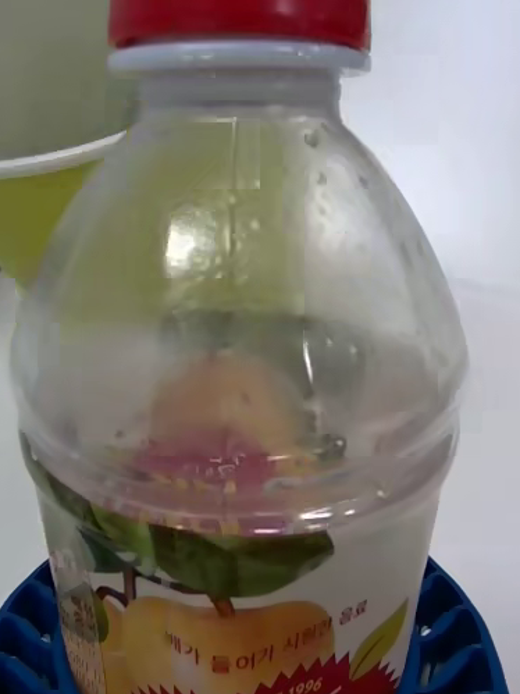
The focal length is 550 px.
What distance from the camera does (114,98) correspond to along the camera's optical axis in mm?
360

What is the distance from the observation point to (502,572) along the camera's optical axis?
0.956 feet

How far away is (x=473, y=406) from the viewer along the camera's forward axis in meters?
0.347

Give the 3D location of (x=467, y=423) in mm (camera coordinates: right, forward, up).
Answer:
(128, 341, -47)

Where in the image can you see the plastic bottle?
(239,381)

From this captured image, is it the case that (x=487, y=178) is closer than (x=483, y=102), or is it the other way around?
(x=487, y=178)

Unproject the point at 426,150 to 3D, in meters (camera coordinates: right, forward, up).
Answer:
(0.142, 0.483, 0.168)

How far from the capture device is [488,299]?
39.0cm

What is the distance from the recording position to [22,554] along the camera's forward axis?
333 mm

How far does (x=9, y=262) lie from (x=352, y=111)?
39.7cm

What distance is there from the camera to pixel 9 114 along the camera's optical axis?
0.321 meters

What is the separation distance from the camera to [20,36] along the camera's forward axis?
1.016ft

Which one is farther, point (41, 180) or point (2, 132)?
point (2, 132)

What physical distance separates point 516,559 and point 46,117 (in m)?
0.379

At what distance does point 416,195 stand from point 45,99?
28.8 cm

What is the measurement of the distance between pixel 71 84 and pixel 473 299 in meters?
0.302

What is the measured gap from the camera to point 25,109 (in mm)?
328

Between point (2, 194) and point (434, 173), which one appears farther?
point (434, 173)
